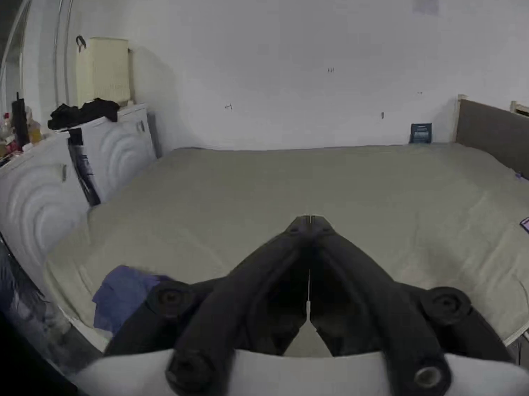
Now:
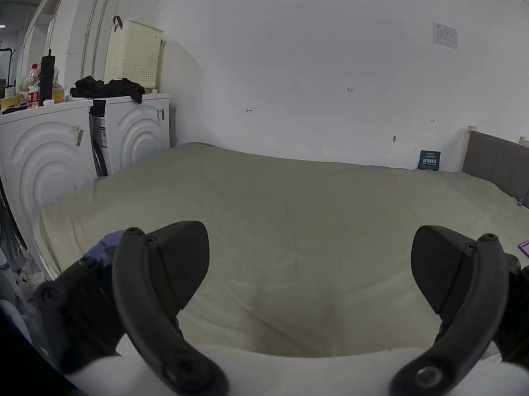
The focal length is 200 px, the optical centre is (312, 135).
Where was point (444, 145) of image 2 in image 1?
[435, 115]
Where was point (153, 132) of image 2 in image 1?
[136, 146]
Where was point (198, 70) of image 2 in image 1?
[170, 73]
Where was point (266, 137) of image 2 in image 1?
[250, 131]
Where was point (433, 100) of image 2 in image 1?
[419, 71]
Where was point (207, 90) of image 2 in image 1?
[183, 92]
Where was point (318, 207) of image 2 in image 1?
[310, 204]
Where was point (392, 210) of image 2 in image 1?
[387, 197]
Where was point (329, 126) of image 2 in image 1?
[313, 111]
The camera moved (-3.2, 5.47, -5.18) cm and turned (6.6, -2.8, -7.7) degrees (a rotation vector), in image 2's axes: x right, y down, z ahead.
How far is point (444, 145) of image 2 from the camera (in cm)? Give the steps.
Match in image 1: (435, 115)
Lens distortion: too large to triangulate
Estimated depth: about 126.0 cm
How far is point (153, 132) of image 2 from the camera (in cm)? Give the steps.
Match in image 1: (136, 146)
Lens distortion: too large to triangulate
Estimated depth: about 101.6 cm
